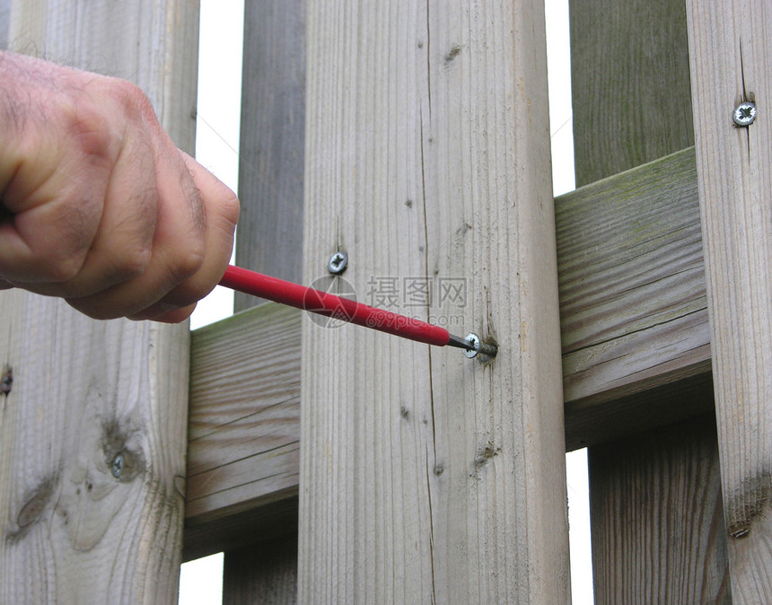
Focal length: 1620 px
Question: Where along the depth axis is the vertical wooden plank @ (653,514), counting from the camera in m?
Answer: 0.710 metres

